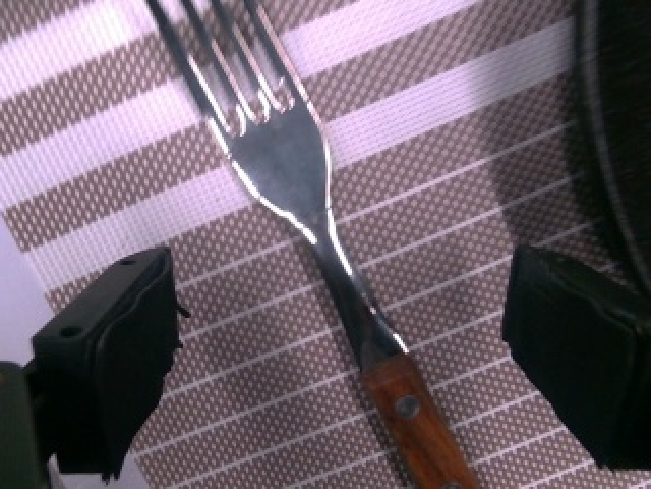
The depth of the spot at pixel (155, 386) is 0.08 m.
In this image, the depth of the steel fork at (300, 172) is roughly 0.11 m.
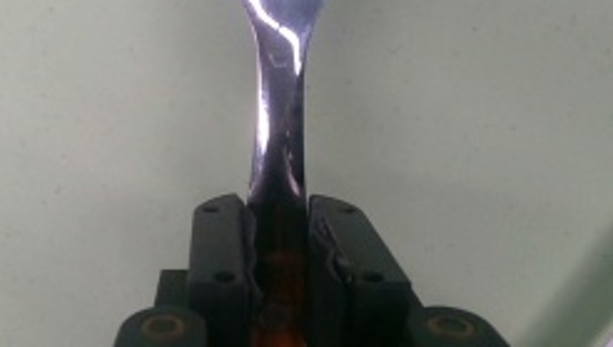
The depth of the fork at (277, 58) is 0.09 m.
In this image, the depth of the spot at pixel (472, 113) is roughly 0.13 m.
